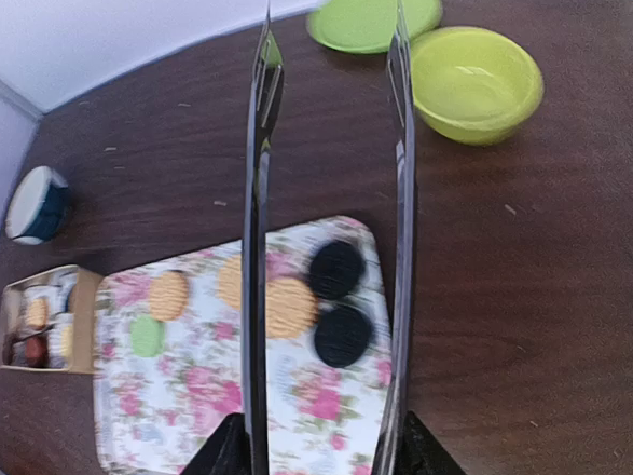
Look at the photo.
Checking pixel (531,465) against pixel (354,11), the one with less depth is pixel (531,465).
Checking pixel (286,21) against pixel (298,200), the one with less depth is pixel (298,200).
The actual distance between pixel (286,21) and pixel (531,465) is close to 558 mm.
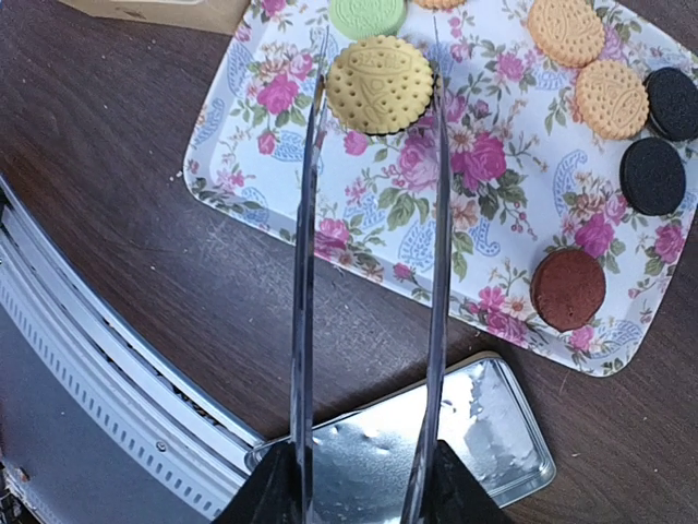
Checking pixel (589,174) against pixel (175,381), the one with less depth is pixel (589,174).
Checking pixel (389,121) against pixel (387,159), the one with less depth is pixel (389,121).
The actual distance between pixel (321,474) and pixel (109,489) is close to 269 mm.
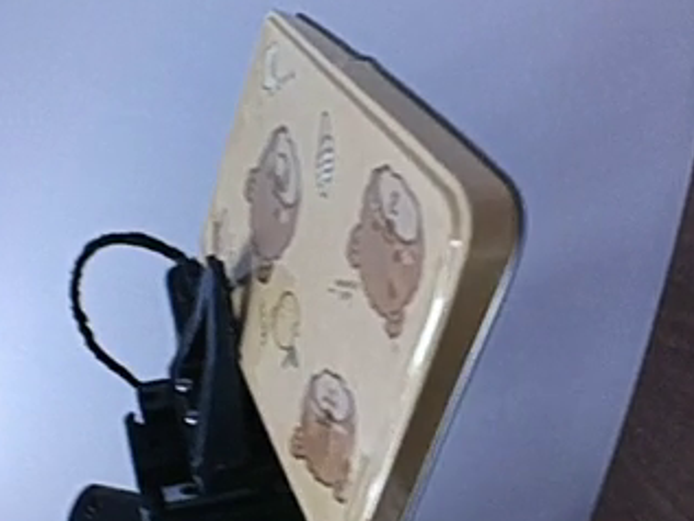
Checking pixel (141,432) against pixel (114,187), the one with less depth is pixel (141,432).
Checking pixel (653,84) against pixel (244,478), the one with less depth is pixel (244,478).
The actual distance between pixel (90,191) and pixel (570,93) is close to 440 mm.
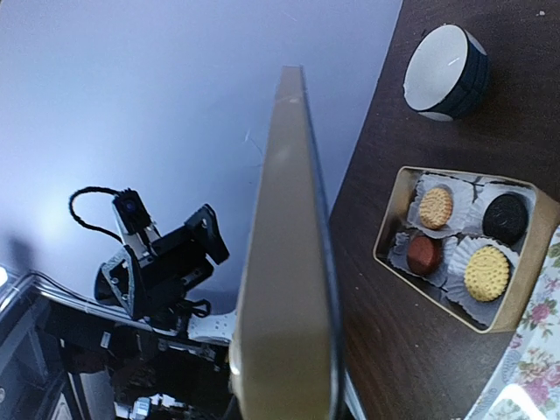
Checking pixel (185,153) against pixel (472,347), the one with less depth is pixel (472,347).
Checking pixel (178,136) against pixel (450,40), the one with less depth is pixel (450,40).
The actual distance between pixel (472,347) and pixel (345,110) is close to 521 mm.
